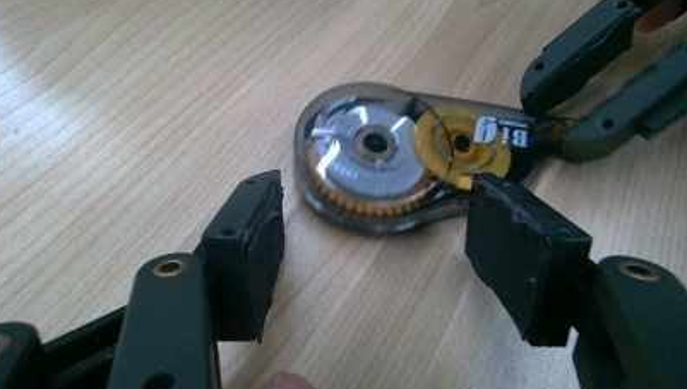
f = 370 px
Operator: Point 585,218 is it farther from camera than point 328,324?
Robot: yes
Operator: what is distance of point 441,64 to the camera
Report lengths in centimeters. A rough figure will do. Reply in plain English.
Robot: The camera is separated from point 441,64 by 15 centimeters.
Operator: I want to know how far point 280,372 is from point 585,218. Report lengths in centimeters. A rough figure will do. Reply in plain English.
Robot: Taking depth into account, point 280,372 and point 585,218 are 10 centimeters apart.
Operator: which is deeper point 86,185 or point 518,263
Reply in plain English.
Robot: Ranking point 86,185 and point 518,263 by depth, the farther comes out as point 86,185.
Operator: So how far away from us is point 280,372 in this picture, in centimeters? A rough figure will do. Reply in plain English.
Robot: Point 280,372 appears at a camera distance of 9 centimeters.
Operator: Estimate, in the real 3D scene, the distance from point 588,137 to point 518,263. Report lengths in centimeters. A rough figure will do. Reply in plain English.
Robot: Straight-line distance, point 588,137 to point 518,263: 7 centimeters.
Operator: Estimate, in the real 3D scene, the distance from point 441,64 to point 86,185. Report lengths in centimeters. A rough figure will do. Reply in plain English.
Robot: As the crow flies, point 441,64 to point 86,185 is 13 centimeters.
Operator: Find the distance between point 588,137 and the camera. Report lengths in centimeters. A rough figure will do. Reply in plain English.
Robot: The estimated depth of point 588,137 from the camera is 12 centimeters.
